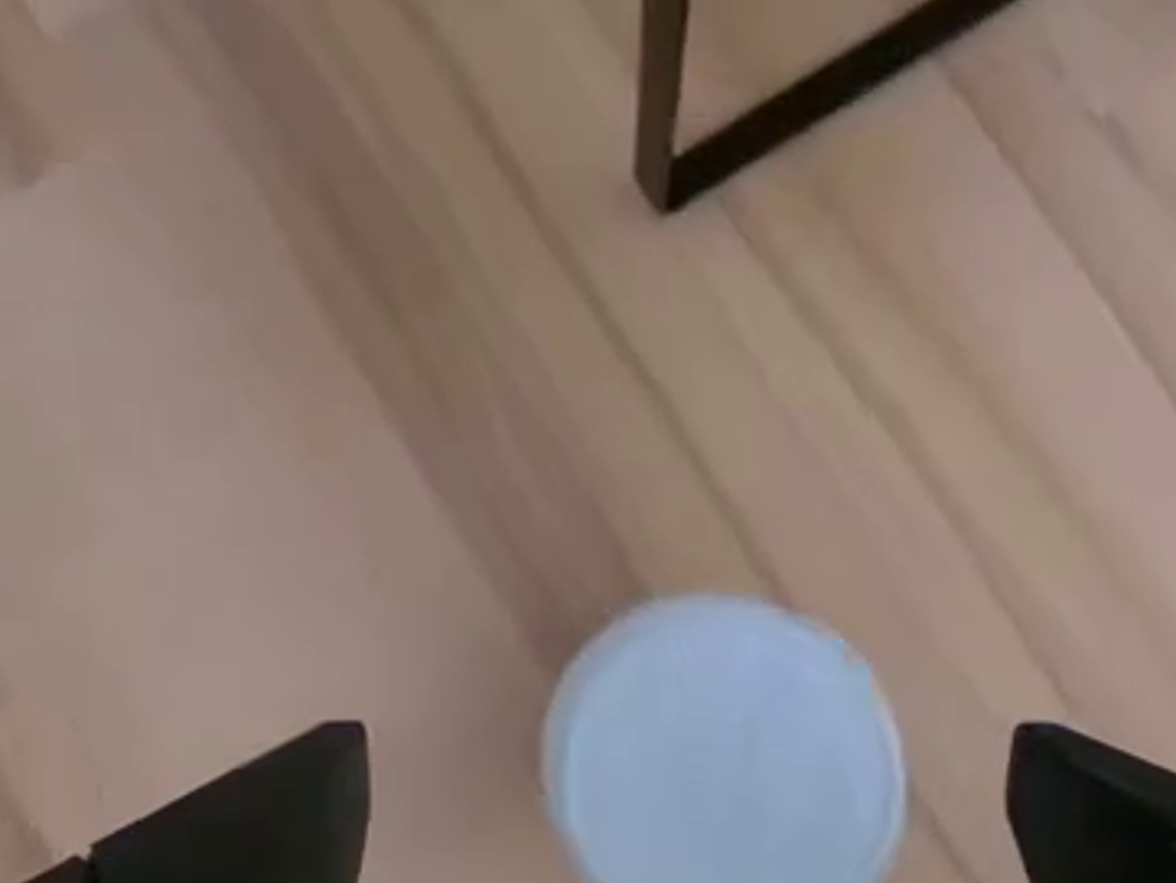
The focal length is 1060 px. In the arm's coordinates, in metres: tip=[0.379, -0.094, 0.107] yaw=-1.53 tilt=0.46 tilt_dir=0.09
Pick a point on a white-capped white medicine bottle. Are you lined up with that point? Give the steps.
White-capped white medicine bottle: at (724, 773)
Where the gripper would land: (693, 749)
Offset right in the picture ≈ 0.004 m
Offset up in the picture ≈ -0.003 m
Picture right, in the arm's axes = (cos(yaw), sin(yaw)) = (cos(-1.53), sin(-1.53)) = (0.041, -0.999)
Picture up, in the arm's axes = (-sin(yaw), cos(yaw)) = (0.999, 0.041)
Move = offset right × picture right + offset up × picture up = 0.004 × (0.041, -0.999) + (-0.003) × (0.999, 0.041) = (-0.003, -0.004) m
Goal = tip + move = (0.379, -0.094) + (-0.003, -0.004) = (0.376, -0.098) m
Distance to move = √((-0.003)² + (-0.004)²) = 0.005 m
Lined up (within 0.02 m)? 0.005 < 0.02, so yes
